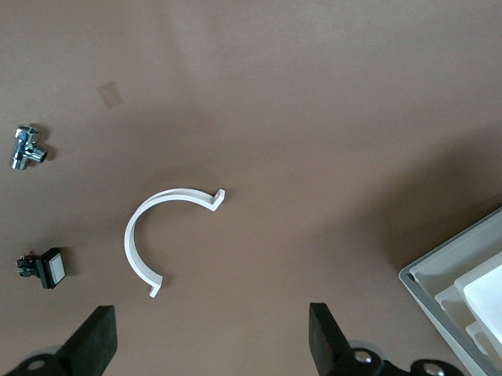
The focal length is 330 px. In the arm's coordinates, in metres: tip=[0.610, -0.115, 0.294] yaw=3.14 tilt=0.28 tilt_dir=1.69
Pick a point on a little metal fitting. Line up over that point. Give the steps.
Little metal fitting: pixel (26, 147)
Spot straight below the gripper: (219, 154)
Offset right in the image ≈ -0.246 m
Offset up in the image ≈ 0.022 m
Image right, in the arm's axes = (cos(yaw), sin(yaw)) = (cos(3.14), sin(3.14)) = (-1.000, 0.002)
Image up, in the arm's axes = (-sin(yaw), cos(yaw)) = (-0.002, -1.000)
Move = offset right × image right + offset up × image up = -0.246 × (-1.000, 0.002) + 0.022 × (-0.002, -1.000) = (0.246, -0.022) m
New position = tip + move = (0.610, -0.115) + (0.246, -0.022) = (0.856, -0.137) m
Length of the move = √(0.246² + (-0.022)²) = 0.247 m
Already lined up (within 0.02 m)? 0.247 ≥ 0.02, so no
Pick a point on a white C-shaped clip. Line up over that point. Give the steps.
White C-shaped clip: pixel (130, 237)
Spot straight below the gripper: (219, 154)
Offset right in the image ≈ -0.131 m
Offset up in the image ≈ -0.115 m
Image right, in the arm's axes = (cos(yaw), sin(yaw)) = (cos(3.14), sin(3.14)) = (-1.000, 0.002)
Image up, in the arm's axes = (-sin(yaw), cos(yaw)) = (-0.002, -1.000)
Move = offset right × image right + offset up × image up = -0.131 × (-1.000, 0.002) + (-0.115) × (-0.002, -1.000) = (0.131, 0.115) m
New position = tip + move = (0.610, -0.115) + (0.131, 0.115) = (0.741, 0.000) m
Length of the move = √(0.131² + 0.115²) = 0.174 m
Already lined up (within 0.02 m)? 0.174 ≥ 0.02, so no
